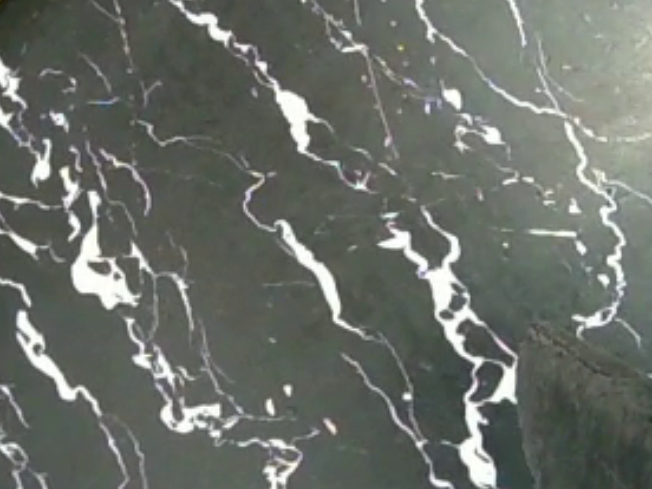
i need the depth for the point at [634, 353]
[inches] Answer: around 14.1 inches
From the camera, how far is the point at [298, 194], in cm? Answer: around 40.2 centimeters
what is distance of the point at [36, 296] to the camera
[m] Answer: around 0.454 meters
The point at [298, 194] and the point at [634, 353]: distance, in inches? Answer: around 5.8 inches
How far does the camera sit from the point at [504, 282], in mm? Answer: around 373 millimeters
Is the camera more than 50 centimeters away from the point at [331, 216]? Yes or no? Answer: no
